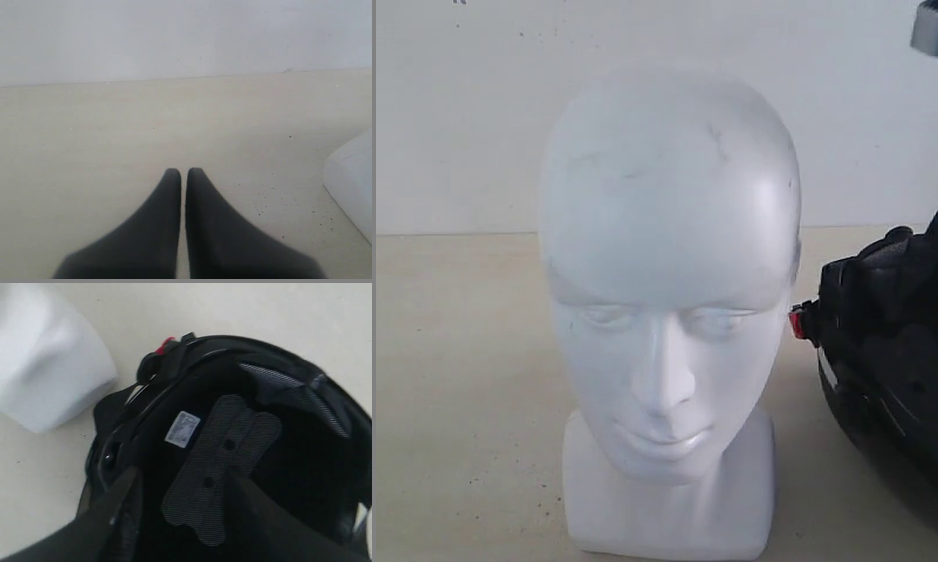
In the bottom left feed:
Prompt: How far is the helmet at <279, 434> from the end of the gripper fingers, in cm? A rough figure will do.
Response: about 21 centimeters

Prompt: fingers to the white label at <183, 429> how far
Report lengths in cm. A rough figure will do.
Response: about 20 centimeters

